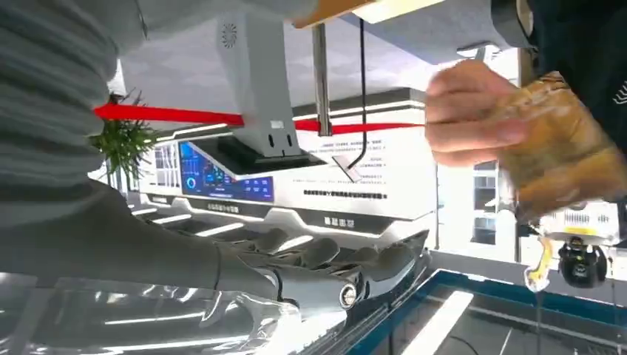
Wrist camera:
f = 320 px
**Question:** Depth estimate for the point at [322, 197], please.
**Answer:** 21.7 ft

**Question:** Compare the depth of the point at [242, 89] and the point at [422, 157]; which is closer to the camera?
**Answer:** the point at [242, 89]

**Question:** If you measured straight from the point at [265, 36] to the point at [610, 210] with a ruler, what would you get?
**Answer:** 5.2 ft

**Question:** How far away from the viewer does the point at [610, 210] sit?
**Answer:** 4.4 ft

